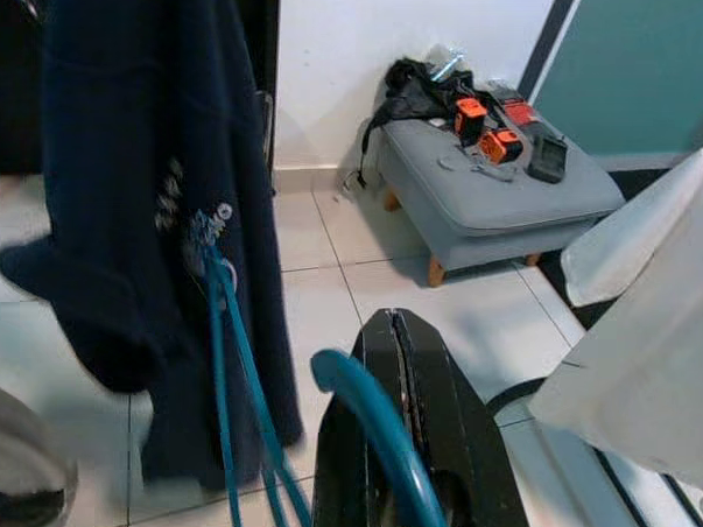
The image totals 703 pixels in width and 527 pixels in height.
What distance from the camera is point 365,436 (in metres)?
0.067

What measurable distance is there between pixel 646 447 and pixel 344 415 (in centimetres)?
86.9

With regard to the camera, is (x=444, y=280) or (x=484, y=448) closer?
(x=484, y=448)

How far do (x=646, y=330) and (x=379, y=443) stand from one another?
0.753 m

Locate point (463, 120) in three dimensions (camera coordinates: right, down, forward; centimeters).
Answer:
(28.4, -36.5, 119.1)

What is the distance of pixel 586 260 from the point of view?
2.199ft

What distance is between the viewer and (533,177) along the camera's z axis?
45.62 inches

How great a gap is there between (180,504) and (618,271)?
33.64 inches

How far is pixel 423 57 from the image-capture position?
132.1cm

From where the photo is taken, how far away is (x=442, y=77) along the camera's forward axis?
49.64 inches

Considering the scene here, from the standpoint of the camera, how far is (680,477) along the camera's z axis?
73.0 cm

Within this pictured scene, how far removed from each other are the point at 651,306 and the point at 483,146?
0.634m

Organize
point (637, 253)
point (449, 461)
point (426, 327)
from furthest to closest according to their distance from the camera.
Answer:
point (637, 253) → point (426, 327) → point (449, 461)

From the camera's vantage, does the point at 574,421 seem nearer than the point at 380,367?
No

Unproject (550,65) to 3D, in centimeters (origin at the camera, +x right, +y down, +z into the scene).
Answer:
(62.5, -62.1, 145.7)

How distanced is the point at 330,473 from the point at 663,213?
66.5 cm

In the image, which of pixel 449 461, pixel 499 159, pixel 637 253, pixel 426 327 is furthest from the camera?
pixel 499 159

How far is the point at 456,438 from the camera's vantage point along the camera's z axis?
7.1 cm

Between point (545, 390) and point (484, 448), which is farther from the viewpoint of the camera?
point (545, 390)

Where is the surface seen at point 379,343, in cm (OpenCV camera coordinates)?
(0.5, 1.4, 8.4)

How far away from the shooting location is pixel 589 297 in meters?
0.675

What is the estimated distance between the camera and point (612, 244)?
0.636 m
